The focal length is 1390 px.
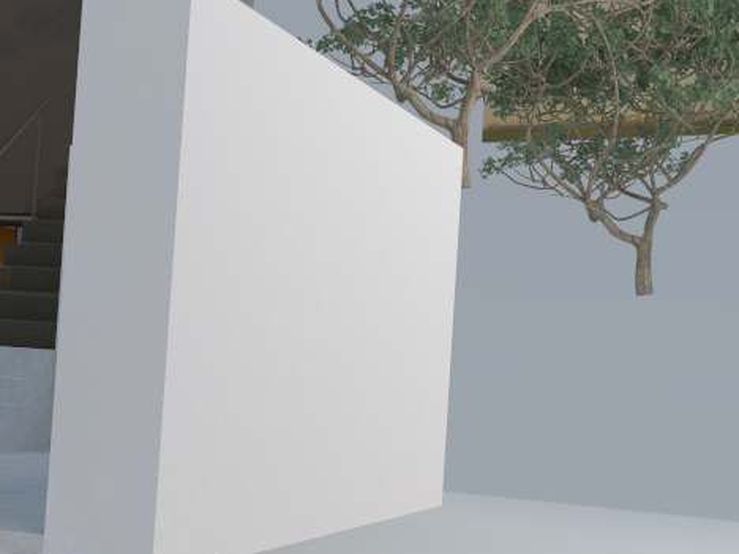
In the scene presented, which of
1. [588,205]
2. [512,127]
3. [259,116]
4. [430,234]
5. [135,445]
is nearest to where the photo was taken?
[135,445]

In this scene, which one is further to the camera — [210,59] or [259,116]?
[259,116]

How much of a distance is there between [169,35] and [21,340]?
5.44m

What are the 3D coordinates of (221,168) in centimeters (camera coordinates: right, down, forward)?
(-61, -45, 572)

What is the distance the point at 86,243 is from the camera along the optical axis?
17.9ft

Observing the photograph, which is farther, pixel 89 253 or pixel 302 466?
pixel 302 466

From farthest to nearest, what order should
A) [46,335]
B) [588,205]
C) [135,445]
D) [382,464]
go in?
[588,205]
[46,335]
[382,464]
[135,445]

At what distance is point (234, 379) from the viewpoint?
5925mm

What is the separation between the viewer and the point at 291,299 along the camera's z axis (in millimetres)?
6520

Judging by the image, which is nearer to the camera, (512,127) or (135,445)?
(135,445)

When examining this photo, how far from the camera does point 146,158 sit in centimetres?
539

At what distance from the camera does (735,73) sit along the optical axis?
694 inches

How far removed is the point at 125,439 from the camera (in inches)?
210

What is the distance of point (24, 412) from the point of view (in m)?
9.62

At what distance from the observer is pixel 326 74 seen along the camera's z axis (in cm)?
685

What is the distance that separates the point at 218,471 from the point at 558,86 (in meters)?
11.6

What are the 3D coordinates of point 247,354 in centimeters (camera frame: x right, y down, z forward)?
(-53, 34, 605)

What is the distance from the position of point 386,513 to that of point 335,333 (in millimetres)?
1459

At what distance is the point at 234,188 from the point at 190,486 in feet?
4.15

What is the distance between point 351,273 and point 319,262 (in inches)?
19.0

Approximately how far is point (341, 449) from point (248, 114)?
2105 mm

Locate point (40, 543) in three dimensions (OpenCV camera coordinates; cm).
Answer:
(-130, 106, 540)

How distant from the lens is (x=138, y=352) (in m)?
5.34
